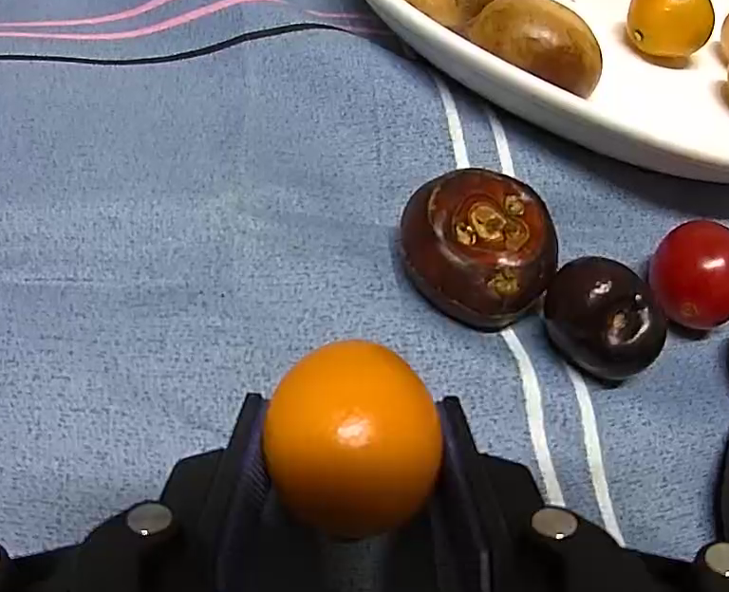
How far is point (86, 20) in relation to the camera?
0.201m

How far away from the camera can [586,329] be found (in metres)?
0.127

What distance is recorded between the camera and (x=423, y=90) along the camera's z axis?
17.7 centimetres

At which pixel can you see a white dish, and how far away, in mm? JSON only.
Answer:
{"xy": [635, 127], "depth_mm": 146}

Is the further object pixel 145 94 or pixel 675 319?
pixel 145 94

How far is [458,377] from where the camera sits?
136mm

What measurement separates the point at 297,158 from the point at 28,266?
0.084 metres

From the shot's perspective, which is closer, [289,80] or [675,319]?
[675,319]

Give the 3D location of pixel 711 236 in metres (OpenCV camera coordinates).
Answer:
(0.095, -0.015, 0.138)

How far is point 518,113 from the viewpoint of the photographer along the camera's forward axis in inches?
6.64

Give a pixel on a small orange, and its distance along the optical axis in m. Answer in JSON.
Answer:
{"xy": [352, 437], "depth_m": 0.096}

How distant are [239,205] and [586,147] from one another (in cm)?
10.9

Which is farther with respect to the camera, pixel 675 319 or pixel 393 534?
pixel 675 319

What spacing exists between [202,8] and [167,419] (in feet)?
0.519

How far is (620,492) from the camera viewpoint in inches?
4.91

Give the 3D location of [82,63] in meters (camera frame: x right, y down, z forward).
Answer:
(-0.104, -0.085, 0.185)

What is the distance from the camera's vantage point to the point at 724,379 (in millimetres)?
143

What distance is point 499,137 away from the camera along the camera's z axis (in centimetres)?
17.1

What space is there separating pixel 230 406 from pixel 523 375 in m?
0.069
